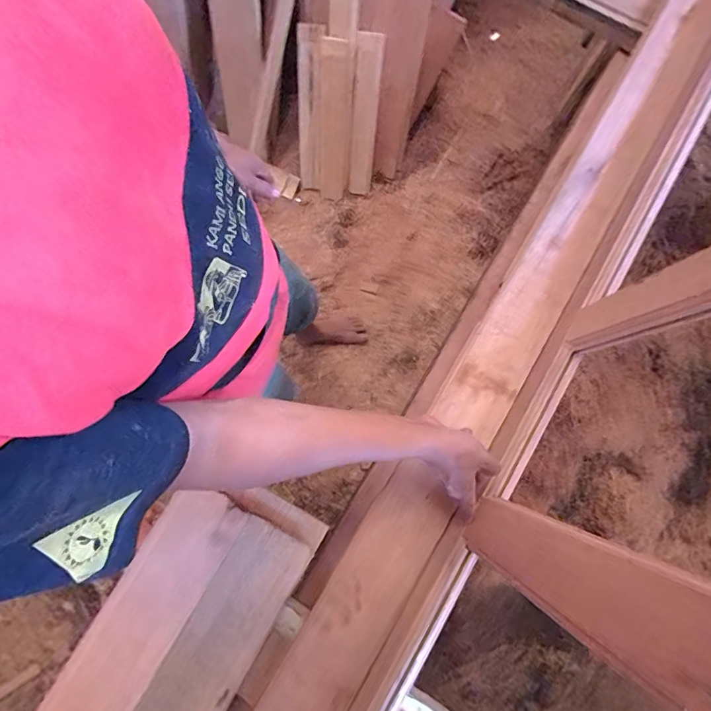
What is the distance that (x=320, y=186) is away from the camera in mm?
1583

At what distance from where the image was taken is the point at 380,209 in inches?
63.48

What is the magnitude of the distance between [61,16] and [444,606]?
65.7cm

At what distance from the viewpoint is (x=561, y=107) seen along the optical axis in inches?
64.95

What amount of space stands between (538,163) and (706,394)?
102.2 centimetres

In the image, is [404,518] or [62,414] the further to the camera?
[404,518]

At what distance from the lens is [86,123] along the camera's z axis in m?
0.204

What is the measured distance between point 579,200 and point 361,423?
1.947 feet

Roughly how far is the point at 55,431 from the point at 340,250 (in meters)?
1.464

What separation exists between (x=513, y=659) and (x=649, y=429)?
2.316 feet

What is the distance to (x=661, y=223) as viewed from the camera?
1466mm

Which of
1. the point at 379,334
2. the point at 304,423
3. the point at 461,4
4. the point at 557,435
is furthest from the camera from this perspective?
the point at 461,4

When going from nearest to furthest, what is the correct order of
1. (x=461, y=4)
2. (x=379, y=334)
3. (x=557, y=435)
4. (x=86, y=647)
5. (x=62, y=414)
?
(x=62, y=414)
(x=86, y=647)
(x=557, y=435)
(x=379, y=334)
(x=461, y=4)

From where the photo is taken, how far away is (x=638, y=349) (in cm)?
133.1

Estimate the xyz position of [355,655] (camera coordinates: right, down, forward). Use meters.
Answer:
(0.000, 0.400, 0.579)

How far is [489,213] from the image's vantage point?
156.9cm

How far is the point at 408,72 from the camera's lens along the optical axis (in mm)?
1328

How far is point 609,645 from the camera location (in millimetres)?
273

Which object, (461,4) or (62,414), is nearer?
(62,414)

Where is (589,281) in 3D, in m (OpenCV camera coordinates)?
(0.371, -0.118, 0.690)

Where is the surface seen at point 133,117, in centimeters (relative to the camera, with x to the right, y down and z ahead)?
(-12.0, -12.9, 23.5)

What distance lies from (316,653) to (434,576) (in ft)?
0.635
